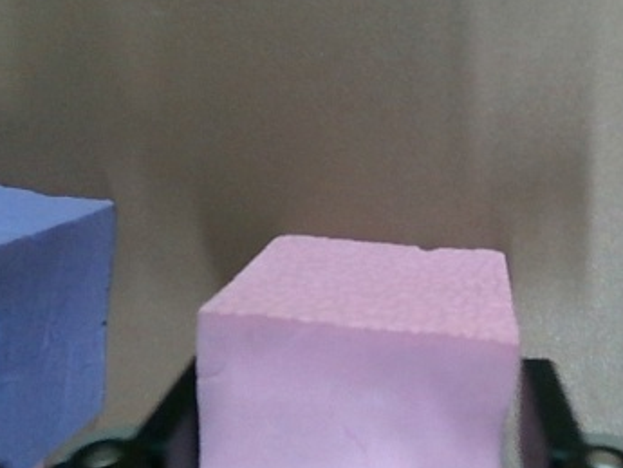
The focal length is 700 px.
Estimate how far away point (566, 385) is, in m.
0.183
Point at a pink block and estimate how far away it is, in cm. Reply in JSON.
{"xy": [358, 360], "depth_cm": 12.2}
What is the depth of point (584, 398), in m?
0.183
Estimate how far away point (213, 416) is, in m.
0.124
